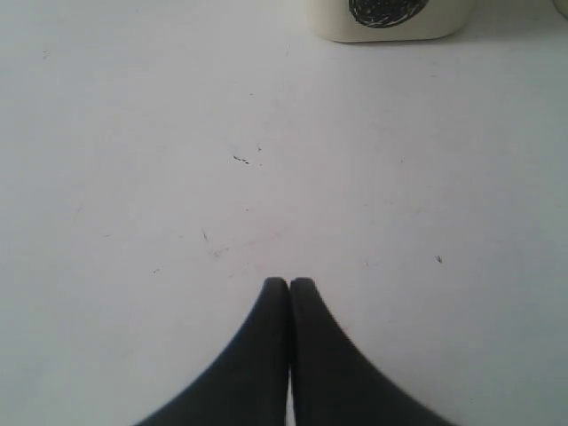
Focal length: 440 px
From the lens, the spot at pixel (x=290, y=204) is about 280 millimeters away.
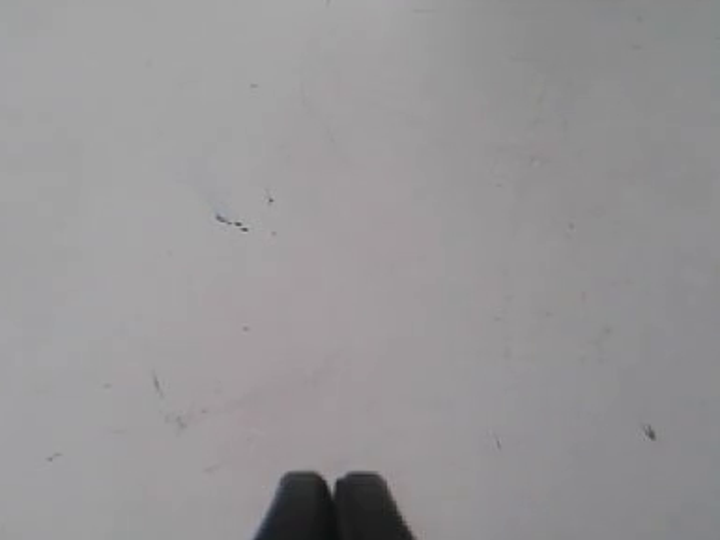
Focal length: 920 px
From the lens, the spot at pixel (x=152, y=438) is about 250 millimeters away.
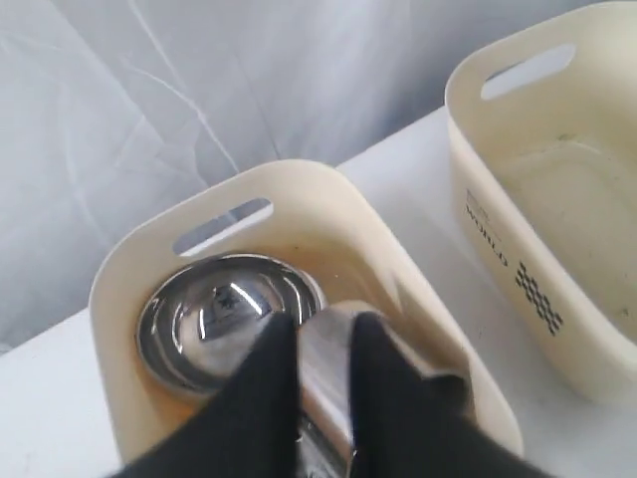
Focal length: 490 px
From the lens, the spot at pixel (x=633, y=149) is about 403 millimeters away.
